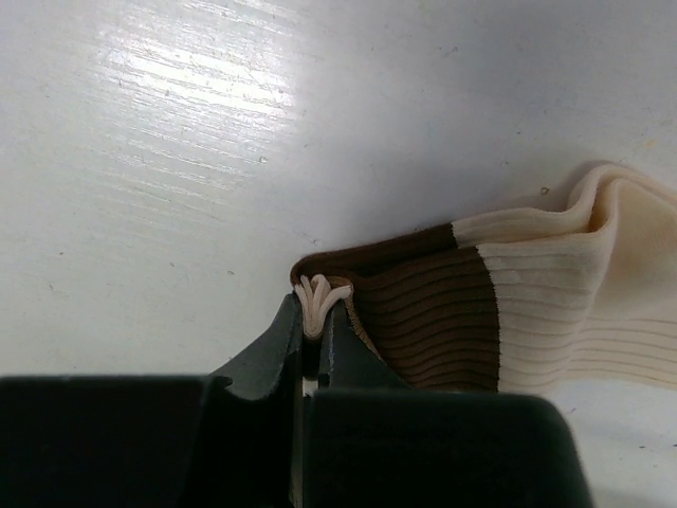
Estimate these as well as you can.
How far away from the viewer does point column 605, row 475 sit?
~22.5 cm
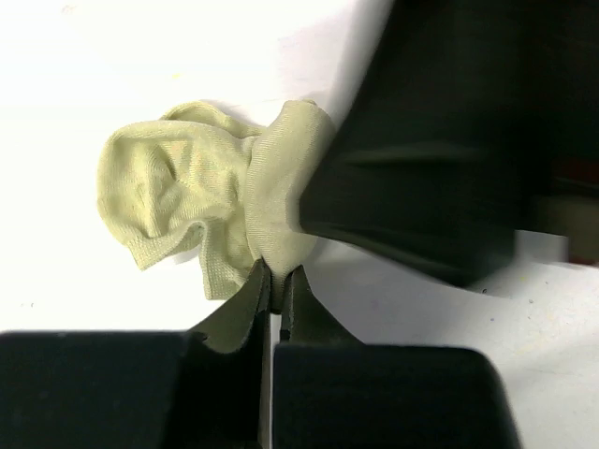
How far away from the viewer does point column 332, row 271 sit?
~16.3 cm
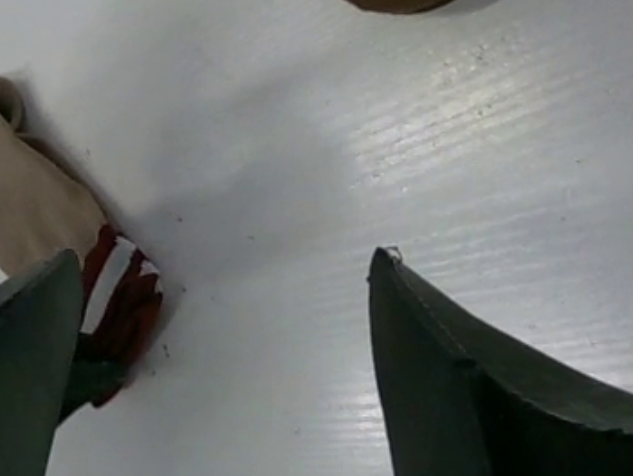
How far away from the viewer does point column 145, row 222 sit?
~32.5 cm
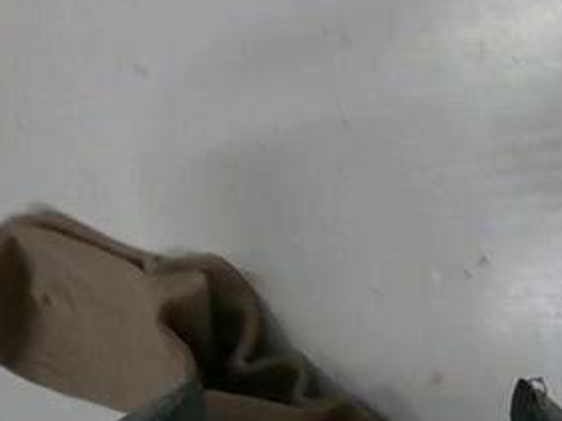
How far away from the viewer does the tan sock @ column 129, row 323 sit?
~31.4 cm
